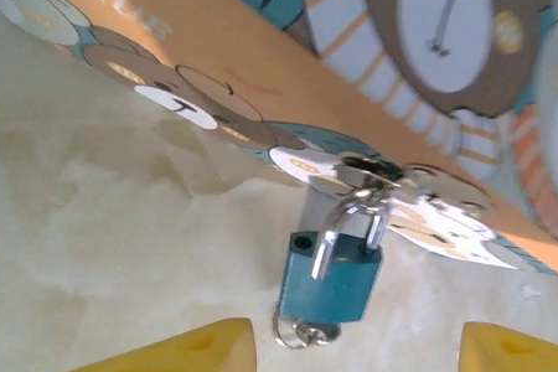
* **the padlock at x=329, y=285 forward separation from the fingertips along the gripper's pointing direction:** 26 millimetres
